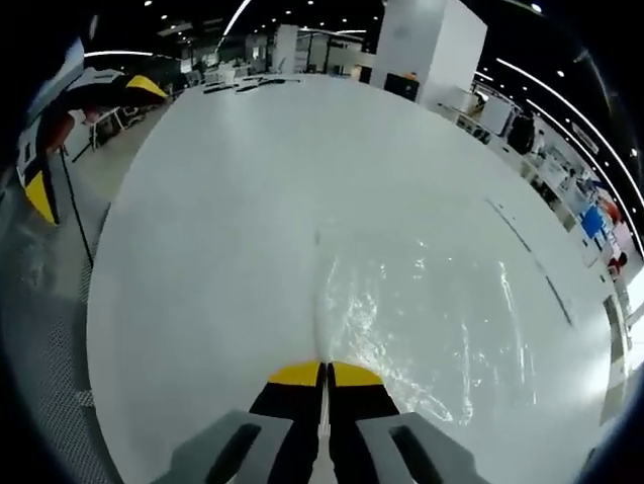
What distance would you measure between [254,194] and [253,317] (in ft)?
0.432

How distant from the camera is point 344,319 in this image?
14.1 centimetres

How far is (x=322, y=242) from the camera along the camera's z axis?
0.599 feet

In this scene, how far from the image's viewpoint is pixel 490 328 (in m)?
0.145

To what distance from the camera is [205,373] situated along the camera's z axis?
0.333 feet

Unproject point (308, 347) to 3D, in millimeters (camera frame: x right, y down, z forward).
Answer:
(-9, 68, 125)

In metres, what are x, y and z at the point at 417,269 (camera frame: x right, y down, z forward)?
(0.086, 0.024, 0.178)

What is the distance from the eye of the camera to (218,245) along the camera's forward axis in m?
0.166

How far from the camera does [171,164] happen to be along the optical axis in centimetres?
24.7

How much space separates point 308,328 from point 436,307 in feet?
0.353

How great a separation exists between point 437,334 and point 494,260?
0.507ft

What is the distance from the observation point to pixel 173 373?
0.312ft

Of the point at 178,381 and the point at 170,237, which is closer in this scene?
the point at 178,381

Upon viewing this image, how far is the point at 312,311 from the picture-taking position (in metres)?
0.142

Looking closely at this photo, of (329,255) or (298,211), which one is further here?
(298,211)

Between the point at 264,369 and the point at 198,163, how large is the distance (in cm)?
27.2

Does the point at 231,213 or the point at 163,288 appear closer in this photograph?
the point at 163,288
